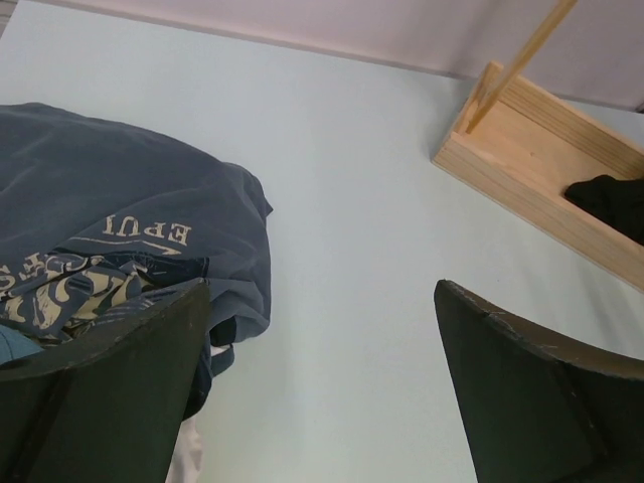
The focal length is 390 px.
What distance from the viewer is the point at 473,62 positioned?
0.694m

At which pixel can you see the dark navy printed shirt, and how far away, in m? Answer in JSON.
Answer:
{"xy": [131, 221], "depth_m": 0.313}

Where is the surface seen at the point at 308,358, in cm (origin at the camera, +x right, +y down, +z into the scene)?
(-1.7, 11.1, 38.2)

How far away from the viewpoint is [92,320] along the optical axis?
0.774ft

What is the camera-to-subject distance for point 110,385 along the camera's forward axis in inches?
3.22

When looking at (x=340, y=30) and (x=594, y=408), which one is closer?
(x=594, y=408)

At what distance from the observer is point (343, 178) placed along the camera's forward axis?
19.85 inches

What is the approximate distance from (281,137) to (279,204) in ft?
0.348

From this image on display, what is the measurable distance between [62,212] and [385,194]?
0.352m

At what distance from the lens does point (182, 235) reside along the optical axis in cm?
32.2

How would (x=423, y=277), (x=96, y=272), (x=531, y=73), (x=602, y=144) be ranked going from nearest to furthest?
(x=96, y=272) → (x=423, y=277) → (x=602, y=144) → (x=531, y=73)

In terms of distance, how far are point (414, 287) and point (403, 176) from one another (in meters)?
0.162

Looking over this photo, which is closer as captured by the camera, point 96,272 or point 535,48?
point 96,272

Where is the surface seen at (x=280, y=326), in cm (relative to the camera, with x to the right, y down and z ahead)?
(-4.5, 8.1, 39.0)

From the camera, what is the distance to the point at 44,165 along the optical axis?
1.067ft

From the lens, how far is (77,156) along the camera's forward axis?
13.28 inches

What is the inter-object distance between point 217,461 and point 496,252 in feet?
1.322

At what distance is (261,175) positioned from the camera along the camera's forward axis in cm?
47.2
